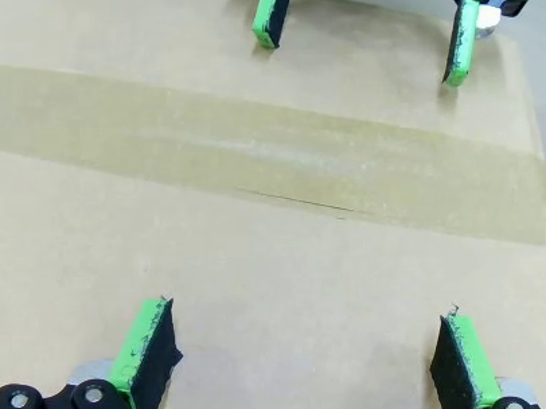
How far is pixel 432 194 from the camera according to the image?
181 mm

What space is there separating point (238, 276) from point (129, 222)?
0.147 feet

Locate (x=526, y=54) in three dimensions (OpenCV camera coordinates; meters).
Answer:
(0.242, -0.142, 0.407)

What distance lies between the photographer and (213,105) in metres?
0.202

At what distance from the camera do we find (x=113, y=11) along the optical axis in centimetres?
23.9

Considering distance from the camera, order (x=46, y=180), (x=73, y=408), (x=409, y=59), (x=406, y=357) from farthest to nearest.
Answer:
(x=409, y=59) → (x=46, y=180) → (x=406, y=357) → (x=73, y=408)

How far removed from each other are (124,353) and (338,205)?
0.095 metres

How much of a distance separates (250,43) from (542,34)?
14.47 inches

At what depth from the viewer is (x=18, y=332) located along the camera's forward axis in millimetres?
145

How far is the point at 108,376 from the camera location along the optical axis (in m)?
0.105

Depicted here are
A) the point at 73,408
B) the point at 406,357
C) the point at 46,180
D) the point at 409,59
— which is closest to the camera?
the point at 73,408

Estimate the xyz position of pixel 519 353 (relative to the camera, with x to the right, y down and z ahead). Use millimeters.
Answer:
(84, 51, 147)

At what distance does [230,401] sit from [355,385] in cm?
3.8

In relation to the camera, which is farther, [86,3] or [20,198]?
[86,3]

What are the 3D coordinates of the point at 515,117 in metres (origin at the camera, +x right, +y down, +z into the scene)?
(0.113, -0.040, 0.207)

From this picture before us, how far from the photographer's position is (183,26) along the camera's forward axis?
23.2 centimetres

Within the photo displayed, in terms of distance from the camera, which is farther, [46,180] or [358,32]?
[358,32]

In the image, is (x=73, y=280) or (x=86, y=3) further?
(x=86, y=3)

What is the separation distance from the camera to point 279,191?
0.179 metres

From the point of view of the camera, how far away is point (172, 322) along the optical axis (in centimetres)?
13.9

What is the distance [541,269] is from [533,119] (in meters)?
0.081

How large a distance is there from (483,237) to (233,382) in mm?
104

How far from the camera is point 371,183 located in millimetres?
183
